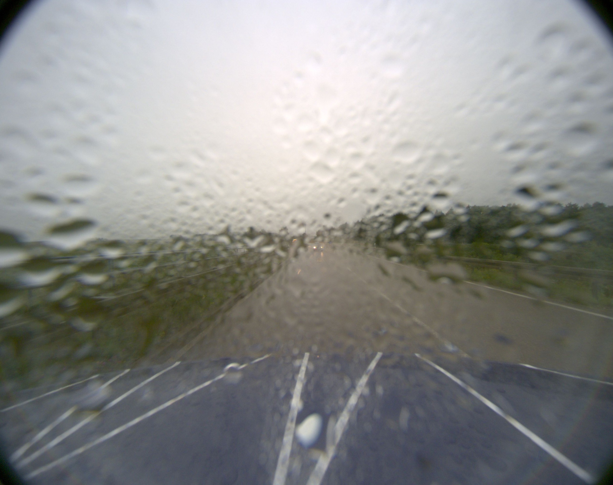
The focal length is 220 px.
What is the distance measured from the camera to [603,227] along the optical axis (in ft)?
240

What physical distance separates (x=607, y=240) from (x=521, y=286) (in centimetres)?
11934

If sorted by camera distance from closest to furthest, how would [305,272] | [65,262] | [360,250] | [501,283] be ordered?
[65,262] → [501,283] → [305,272] → [360,250]

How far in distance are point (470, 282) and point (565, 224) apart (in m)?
114

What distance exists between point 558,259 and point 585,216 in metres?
29.4

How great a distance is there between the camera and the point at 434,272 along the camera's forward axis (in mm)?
10915

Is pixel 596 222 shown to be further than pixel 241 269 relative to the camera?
Yes

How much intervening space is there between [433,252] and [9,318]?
22015 millimetres

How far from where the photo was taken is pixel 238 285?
7854mm

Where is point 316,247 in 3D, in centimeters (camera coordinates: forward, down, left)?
(4045, 56, -162)

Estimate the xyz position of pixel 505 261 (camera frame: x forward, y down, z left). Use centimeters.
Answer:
(1352, 103, -1239)

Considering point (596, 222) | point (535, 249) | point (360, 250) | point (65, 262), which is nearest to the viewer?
point (65, 262)

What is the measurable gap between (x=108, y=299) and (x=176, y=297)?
4501mm

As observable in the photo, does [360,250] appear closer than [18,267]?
No

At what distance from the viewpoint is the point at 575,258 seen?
35.7 feet

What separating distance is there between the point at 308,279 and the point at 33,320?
26.2ft

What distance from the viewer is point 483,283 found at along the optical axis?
754 centimetres

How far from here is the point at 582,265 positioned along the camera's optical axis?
430 inches

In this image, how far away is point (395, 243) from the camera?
31.5 metres

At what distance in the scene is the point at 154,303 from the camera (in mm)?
3889

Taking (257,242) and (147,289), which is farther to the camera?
(257,242)

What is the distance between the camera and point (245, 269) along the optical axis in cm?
911

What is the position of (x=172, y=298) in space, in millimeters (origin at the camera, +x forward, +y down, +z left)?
(4368, 1077, 2750)
